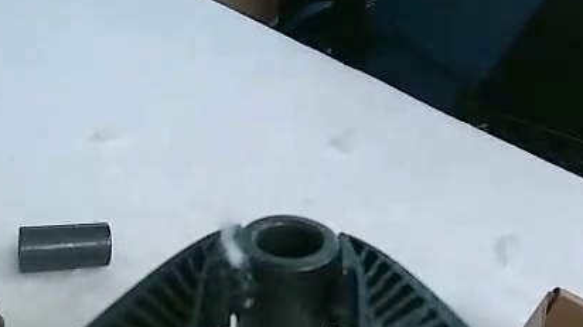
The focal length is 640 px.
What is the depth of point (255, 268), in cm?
12.1
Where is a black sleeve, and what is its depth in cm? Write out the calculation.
Pixel: (285, 312)
Edge pixels: (237, 316), (337, 316)
Apparent size = 337 - 237 = 100 px
Physical size ≈ 2.0 cm
Depth = focal length * physical size / apparent size = 640 * 2.0 / 100 = 12.8 cm
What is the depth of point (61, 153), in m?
0.350
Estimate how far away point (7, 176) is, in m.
0.326
